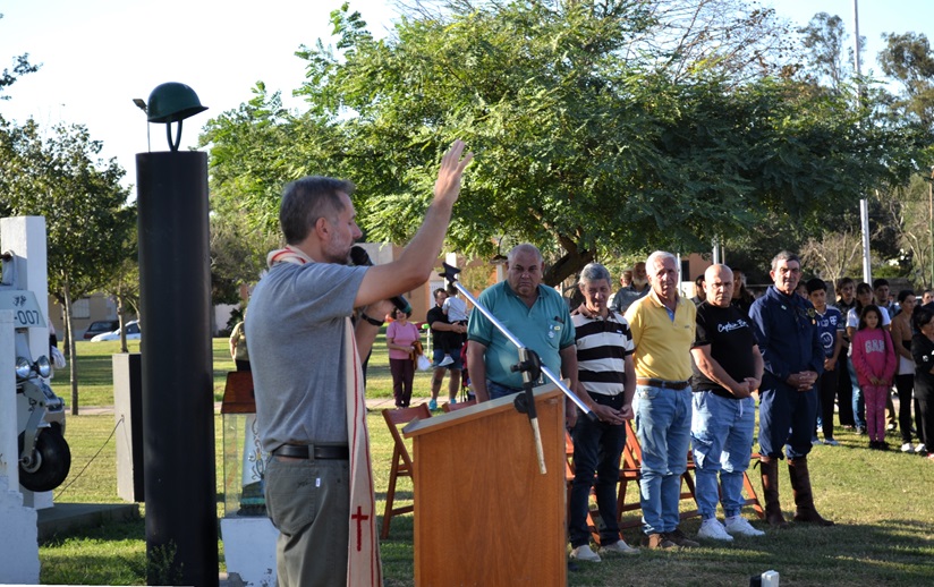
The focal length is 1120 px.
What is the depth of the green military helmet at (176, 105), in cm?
550.4
